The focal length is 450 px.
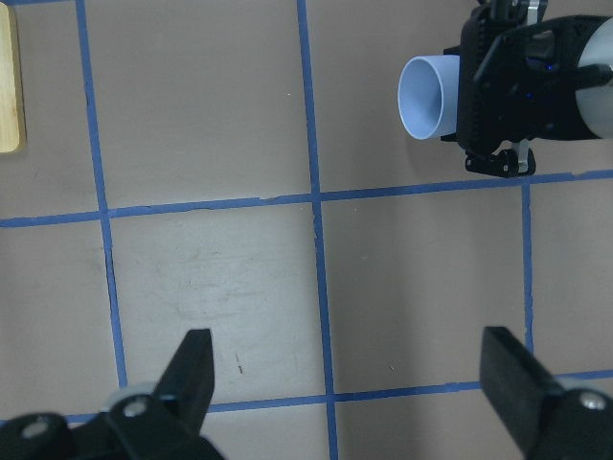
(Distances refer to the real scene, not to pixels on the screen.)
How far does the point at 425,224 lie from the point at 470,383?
199 mm

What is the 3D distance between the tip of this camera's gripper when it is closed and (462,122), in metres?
0.213

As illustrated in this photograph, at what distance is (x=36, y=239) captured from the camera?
0.504 m

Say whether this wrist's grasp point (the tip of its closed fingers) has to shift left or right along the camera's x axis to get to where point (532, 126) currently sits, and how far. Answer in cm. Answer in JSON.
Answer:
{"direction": "right", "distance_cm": 13.0}

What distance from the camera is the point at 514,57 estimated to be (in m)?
0.272

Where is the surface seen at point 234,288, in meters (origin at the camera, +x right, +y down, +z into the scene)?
(-0.092, 0.070, 0.514)

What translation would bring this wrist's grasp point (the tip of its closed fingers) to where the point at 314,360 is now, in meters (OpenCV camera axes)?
(-0.011, 0.116, 0.365)

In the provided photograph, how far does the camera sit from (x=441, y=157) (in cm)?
50.3

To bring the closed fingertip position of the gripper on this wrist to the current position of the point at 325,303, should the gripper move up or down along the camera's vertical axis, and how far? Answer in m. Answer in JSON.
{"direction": "down", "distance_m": 0.048}

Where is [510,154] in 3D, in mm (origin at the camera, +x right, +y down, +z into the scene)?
(155, -58, 355)

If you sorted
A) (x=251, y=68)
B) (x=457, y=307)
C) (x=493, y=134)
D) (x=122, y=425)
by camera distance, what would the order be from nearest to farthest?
(x=122, y=425), (x=493, y=134), (x=251, y=68), (x=457, y=307)

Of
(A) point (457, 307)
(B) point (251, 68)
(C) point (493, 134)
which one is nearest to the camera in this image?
(C) point (493, 134)

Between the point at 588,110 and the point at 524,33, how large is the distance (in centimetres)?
6.1

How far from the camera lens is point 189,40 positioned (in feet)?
1.593

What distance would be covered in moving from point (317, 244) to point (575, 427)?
16.72 inches

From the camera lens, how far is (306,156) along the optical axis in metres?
0.500

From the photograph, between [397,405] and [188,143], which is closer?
[188,143]

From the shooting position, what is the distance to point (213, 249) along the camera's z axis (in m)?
0.509

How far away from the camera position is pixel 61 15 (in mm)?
480

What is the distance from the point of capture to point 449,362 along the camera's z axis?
528 mm

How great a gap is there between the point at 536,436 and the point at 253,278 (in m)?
0.447

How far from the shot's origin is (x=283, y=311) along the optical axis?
518mm

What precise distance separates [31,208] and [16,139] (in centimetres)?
7.6

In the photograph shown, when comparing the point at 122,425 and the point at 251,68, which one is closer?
the point at 122,425

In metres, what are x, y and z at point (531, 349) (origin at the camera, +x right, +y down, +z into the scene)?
(0.256, 0.143, 0.529)

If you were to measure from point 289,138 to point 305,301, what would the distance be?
186 millimetres

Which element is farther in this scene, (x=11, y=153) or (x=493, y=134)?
(x=11, y=153)
